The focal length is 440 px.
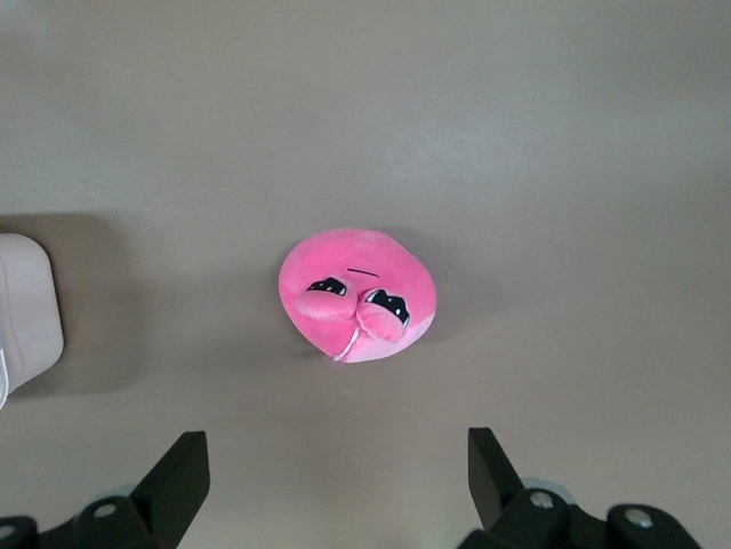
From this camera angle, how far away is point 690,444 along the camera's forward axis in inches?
24.52

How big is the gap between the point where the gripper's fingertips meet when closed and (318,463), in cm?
53.6

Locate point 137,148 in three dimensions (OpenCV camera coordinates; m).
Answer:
(-0.306, -0.170, 0.582)

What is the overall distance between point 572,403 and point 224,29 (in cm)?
68.2

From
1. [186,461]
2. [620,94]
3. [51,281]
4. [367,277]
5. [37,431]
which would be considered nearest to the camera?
[186,461]

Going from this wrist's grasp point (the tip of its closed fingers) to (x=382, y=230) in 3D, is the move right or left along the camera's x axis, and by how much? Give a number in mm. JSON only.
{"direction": "right", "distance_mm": 29}

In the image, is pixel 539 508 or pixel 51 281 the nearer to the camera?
pixel 539 508

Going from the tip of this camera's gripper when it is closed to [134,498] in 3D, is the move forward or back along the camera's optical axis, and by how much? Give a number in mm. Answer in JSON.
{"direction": "back", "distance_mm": 45}

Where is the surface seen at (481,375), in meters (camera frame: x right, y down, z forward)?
(0.158, 0.139, 0.617)

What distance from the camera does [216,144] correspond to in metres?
0.577

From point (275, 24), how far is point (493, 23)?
271 mm

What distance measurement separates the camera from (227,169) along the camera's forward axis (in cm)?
58.2

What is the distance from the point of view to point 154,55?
22.09 inches

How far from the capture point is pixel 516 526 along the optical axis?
9.7 cm

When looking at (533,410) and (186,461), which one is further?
(533,410)

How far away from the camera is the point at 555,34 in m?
0.539

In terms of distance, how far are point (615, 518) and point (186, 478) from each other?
4.55 inches

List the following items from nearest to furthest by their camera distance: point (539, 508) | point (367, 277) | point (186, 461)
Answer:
point (539, 508) → point (186, 461) → point (367, 277)

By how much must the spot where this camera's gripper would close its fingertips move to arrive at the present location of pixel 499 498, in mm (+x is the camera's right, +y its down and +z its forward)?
(47, 1, -44)

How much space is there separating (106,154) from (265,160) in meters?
0.215

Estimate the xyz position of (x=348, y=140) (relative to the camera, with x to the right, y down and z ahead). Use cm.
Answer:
(-2.5, -17.6, 57.0)

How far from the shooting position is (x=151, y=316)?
62.1 cm

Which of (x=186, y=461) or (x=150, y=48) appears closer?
(x=186, y=461)

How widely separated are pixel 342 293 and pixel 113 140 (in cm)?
39.9

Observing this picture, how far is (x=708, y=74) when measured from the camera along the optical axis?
54.0cm

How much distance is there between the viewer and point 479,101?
556 millimetres

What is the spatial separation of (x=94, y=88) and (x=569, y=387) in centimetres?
75.5
